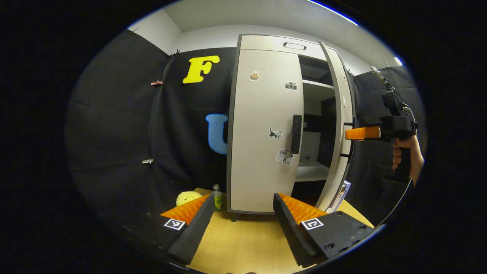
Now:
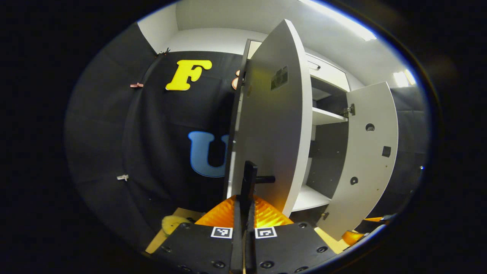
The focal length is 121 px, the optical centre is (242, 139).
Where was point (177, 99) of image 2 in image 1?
[194, 89]
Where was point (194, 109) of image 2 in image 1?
[209, 97]
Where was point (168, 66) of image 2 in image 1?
[182, 64]
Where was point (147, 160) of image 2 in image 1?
[171, 143]
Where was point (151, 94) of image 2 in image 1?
[170, 88]
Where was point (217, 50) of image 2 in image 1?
[222, 46]
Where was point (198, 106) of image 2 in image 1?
[212, 94]
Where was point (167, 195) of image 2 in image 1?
[188, 172]
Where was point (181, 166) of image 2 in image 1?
[201, 144]
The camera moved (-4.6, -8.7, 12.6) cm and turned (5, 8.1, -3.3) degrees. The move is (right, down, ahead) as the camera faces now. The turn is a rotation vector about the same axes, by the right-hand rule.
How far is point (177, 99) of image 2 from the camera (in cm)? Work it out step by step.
Match in image 1: (194, 89)
Lens distortion: too large to triangulate
Estimated depth ≈ 63.0 cm
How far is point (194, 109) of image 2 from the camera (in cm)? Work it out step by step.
Match in image 1: (209, 97)
Lens distortion: too large to triangulate
Estimated depth ≈ 65.7 cm
